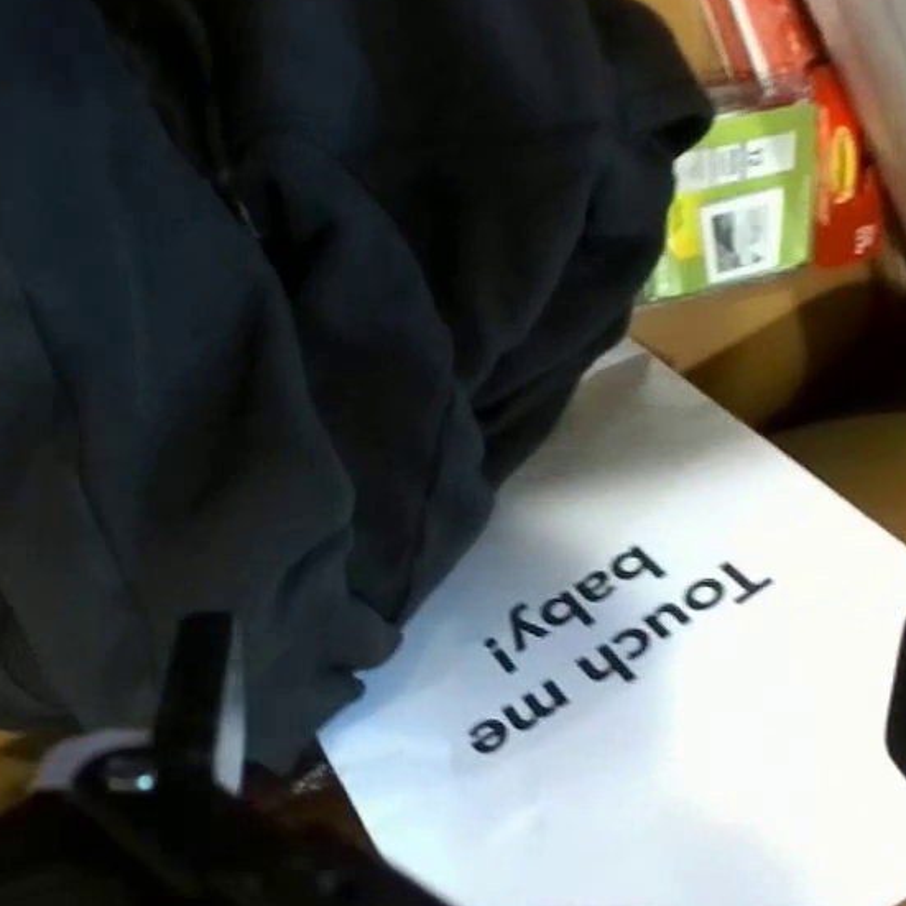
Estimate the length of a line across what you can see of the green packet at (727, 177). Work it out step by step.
Actual size ≈ 7.6 cm
Opposite edges: (727, 112), (727, 283)
Size in pixels = 283 - 112 = 171 px
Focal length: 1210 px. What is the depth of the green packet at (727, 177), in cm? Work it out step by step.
Depth = focal length × actual size / size in pixels = 1210 × 7.6 / 171 = 53.8 cm
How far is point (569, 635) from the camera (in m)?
0.454
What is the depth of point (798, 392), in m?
0.634
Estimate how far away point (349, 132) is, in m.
0.377
